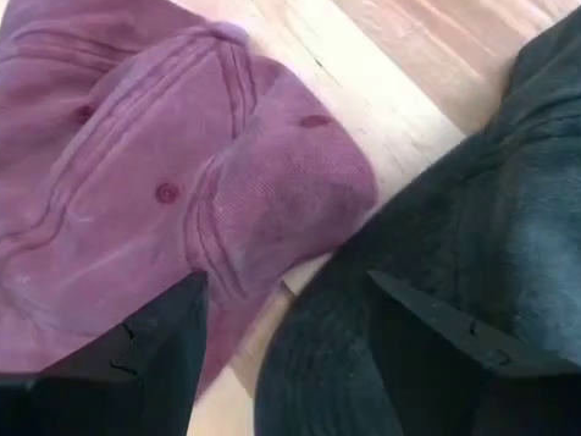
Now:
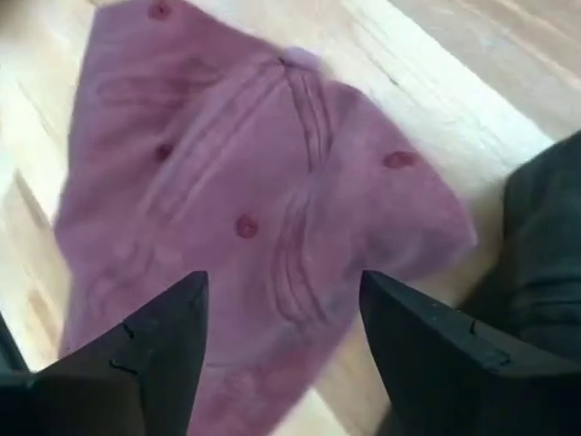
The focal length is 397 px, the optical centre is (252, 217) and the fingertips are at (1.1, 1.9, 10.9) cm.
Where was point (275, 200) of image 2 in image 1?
[196, 166]
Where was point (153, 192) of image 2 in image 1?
[69, 152]
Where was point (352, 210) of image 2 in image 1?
[265, 163]
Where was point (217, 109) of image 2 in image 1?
[144, 73]
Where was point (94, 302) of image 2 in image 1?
out of view
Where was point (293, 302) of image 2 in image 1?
[203, 256]
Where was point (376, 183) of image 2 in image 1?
[291, 140]
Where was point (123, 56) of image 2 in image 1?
[48, 11]
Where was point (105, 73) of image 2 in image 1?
[26, 26]
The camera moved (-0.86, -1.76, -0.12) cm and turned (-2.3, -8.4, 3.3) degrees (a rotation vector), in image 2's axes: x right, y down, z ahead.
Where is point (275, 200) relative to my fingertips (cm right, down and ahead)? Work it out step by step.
Match in image 1: (196, 166)
Lens distortion: small
Corrected for the turn = (196, 166) rotated by (2.3, 8.4, -3.3) degrees = (251, 152)
Disparity in y = 152 - 200 = -48 px
Pixels from centre = 152 - 217 = -65 px
Depth = (focal length · move down - pixels from centre · move ahead) / disparity = (397 · (-1.76) - (-65) · (-0.12)) / (-48) = (-698.72 - 7.8) / (-48) = -706.52 / (-48) = 14.7 cm
Right of the camera = (x - centre x) · depth / focal length = (275 - 252) · 14.7 / 397 = 0.9 cm
Down from the camera = (y - centre y) · depth / focal length = (200 - 217) · 14.7 / 397 = -0.6 cm
Offset = (right, down, depth) - fingertips = (0.9, -0.6, 14.7) - (1.1, 1.9, 10.9) = (-0.2, -2.5, 3.8) cm
Between the fingers? no
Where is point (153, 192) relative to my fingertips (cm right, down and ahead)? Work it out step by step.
Match in image 1: (69, 152)
Lens distortion: small
Corrected for the turn = (69, 152) rotated by (2.3, 8.4, -3.3) degrees = (131, 148)
Disparity in y = 148 - 192 = -44 px
Pixels from centre = 148 - 217 = -69 px
Depth = (focal length · move down - pixels from centre · move ahead) / disparity = (397 · (-1.76) - (-69) · (-0.12)) / (-44) = (-698.72 - 8.28) / (-44) = -707 / (-44) = 16.1 cm
Right of the camera = (x - centre x) · depth / focal length = (153 - 252) · 16.1 / 397 = -4.0 cm
Down from the camera = (y - centre y) · depth / focal length = (192 - 217) · 16.1 / 397 = -1.0 cm
Offset = (right, down, depth) - fingertips = (-4.0, -1.0, 16.1) - (1.1, 1.9, 10.9) = (-5.1, -2.9, 5.2) cm
Between the fingers? no
